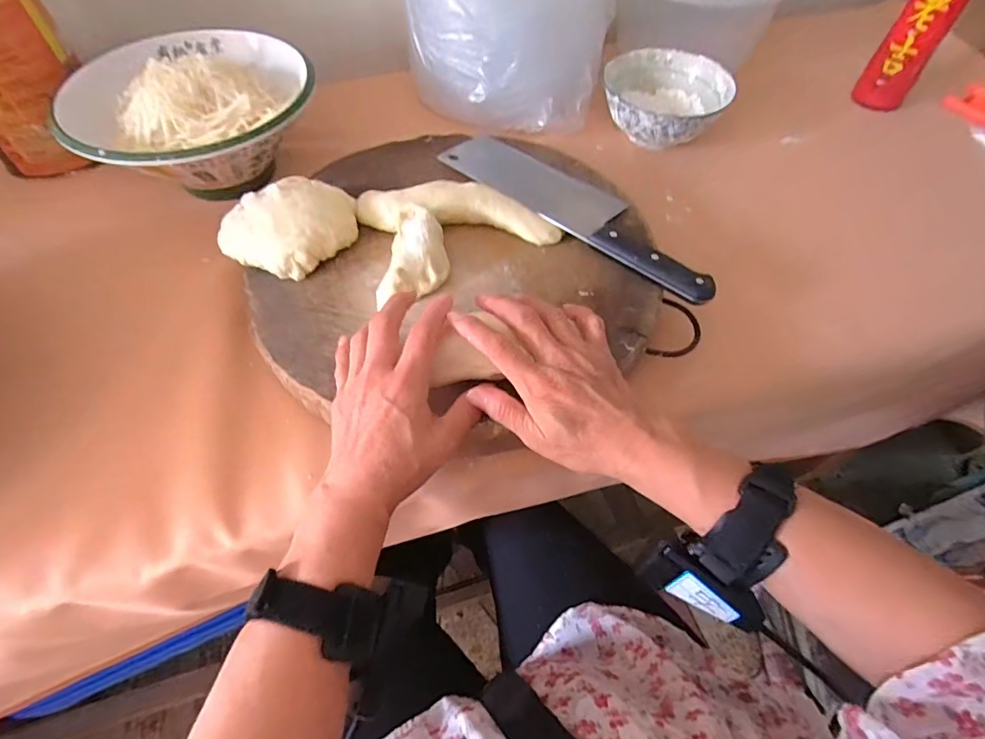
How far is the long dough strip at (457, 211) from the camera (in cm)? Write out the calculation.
Opposite edges: (357, 215), (562, 232)
Actual size parallel to the image plane ≈ 18.8 cm
Size in pixels = √((562 - 357)² + (232 - 215)²) = 206 px
Focal length ≈ 490 px
Distance = focal length · actual size / size in pixels = 490 · 18.8 / 206 = 44.7 cm
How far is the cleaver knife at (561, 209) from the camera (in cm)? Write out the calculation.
Opposite edges: (460, 142), (715, 287)
Actual size parallel to the image plane ≈ 27.6 cm
Size in pixels = √((715 - 460)² + (287 - 142)²) = 293 px
Distance = focal length · actual size / size in pixels = 490 · 27.6 / 293 = 46.2 cm
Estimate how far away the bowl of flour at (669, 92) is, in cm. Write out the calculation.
Opposite edges: (603, 88), (737, 88)
Actual size parallel to the image plane ≈ 16.0 cm
Size in pixels = 737 - 603 = 134 px
Distance = focal length · actual size / size in pixels = 490 · 16.0 / 134 = 58.5 cm
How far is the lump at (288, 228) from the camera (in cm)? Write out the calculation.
Opposite edges: (217, 231), (358, 231)
Actual size parallel to the image plane ≈ 12.4 cm
Size in pixels = 358 - 217 = 141 px
Distance = focal length · actual size / size in pixels = 490 · 12.4 / 141 = 43.1 cm
